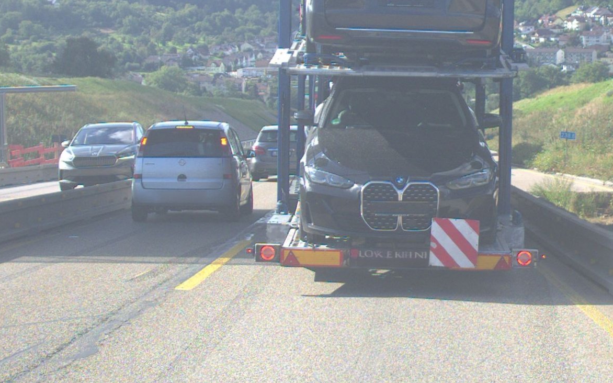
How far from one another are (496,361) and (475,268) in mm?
3958

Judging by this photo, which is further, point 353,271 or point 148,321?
point 353,271

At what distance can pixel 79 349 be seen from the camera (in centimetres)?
1214

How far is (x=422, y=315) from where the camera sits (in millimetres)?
14404

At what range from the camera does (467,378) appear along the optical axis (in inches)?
427

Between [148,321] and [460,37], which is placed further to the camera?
[460,37]

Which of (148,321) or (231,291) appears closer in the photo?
(148,321)

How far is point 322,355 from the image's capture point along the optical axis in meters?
11.9

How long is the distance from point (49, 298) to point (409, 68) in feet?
12.9

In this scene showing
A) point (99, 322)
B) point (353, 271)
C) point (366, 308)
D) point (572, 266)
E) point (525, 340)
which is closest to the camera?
point (525, 340)

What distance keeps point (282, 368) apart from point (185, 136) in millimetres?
16443

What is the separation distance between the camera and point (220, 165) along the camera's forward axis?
27.2m

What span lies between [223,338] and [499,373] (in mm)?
2470

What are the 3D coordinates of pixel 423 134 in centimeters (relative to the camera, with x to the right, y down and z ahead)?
(106, -52, 1630)

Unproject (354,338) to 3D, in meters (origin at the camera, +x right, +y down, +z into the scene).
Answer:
(0.35, 1.05, 12.95)

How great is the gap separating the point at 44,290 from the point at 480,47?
14.7 ft

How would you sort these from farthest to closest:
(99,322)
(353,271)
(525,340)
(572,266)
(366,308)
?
(572,266) > (353,271) > (366,308) > (99,322) > (525,340)

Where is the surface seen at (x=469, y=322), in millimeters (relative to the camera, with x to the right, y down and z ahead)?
(1268, 1013, 13908)

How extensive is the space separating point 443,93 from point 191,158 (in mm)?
10204

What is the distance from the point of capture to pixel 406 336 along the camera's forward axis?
1300 centimetres

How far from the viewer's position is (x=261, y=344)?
1256 centimetres

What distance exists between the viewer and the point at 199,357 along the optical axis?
11862 millimetres

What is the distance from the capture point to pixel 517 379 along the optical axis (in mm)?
10860
